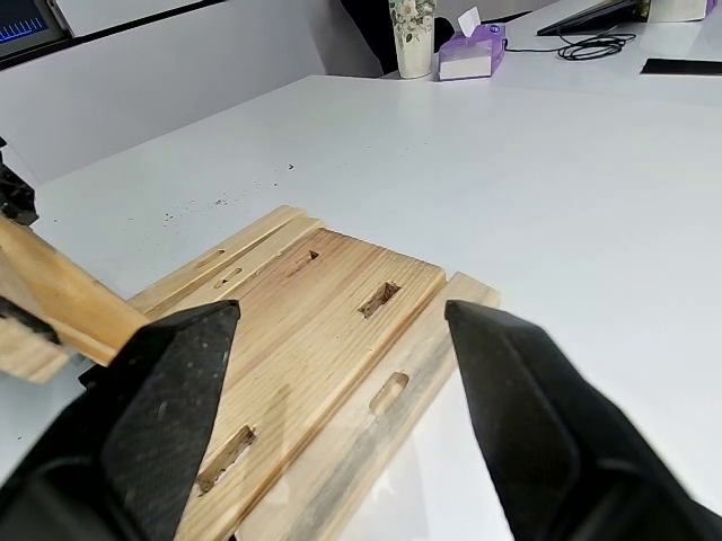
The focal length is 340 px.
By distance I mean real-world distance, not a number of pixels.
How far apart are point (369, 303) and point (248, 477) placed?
115 mm

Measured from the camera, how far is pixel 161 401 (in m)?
0.06

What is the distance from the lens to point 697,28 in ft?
1.89

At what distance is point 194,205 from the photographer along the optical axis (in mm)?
466

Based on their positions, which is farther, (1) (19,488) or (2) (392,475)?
(2) (392,475)

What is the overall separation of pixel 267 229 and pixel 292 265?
7.3 cm

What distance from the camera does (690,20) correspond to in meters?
0.61

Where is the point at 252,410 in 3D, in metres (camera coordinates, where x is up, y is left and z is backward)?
(-0.063, 0.053, -0.179)

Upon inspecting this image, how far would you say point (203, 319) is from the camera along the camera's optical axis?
80 millimetres

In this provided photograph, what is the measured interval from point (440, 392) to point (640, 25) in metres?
0.88

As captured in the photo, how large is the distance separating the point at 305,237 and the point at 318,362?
0.444 feet

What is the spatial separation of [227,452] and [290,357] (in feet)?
0.19

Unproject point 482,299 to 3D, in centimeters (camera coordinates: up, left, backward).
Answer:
(-0.6, -7.8, -20.7)

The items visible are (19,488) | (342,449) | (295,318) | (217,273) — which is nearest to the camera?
(19,488)

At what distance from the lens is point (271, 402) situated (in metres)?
0.18

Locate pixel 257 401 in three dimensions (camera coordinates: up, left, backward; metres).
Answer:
(-0.060, 0.051, -0.183)

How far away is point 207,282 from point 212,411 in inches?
8.85

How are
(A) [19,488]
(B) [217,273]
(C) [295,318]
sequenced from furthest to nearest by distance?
(B) [217,273]
(C) [295,318]
(A) [19,488]

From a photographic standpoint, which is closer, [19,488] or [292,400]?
[19,488]

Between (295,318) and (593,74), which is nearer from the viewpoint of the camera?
(295,318)

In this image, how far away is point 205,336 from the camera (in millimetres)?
81

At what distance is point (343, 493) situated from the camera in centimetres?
14.6

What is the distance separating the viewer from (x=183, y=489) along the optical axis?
7.0 cm
